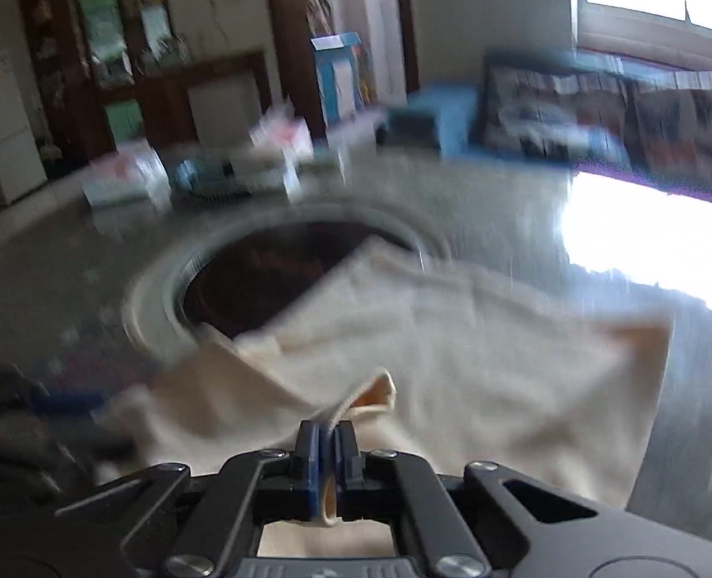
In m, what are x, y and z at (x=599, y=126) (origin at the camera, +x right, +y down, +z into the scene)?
(1.008, -0.681, 1.614)

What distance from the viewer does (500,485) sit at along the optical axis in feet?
0.257

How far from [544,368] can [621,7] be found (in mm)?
2662

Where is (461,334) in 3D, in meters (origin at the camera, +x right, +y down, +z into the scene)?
(0.077, 0.032, 0.326)

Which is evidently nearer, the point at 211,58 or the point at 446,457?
the point at 446,457

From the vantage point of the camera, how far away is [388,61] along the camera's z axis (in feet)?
13.847

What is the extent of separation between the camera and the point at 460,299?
360 mm

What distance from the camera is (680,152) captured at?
4.732 ft

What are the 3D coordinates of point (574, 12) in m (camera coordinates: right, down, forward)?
(1.025, -1.293, 1.661)

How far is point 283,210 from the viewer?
0.559m

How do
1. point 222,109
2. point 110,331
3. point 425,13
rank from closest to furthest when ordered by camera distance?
point 110,331, point 425,13, point 222,109

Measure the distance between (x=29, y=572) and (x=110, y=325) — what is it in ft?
1.287

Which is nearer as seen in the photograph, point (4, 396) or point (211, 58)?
point (4, 396)

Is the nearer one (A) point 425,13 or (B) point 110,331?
(B) point 110,331

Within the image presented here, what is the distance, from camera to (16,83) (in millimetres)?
2922

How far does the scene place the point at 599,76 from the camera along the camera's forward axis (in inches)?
62.50

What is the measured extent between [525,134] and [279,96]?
1578mm

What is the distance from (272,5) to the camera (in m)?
2.230

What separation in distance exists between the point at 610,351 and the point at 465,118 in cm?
158.3

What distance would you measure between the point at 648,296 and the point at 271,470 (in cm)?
38.3

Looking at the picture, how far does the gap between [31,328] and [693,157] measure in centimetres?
206.2

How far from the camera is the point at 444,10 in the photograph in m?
1.878

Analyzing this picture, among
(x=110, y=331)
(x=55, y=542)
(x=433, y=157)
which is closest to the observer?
(x=55, y=542)
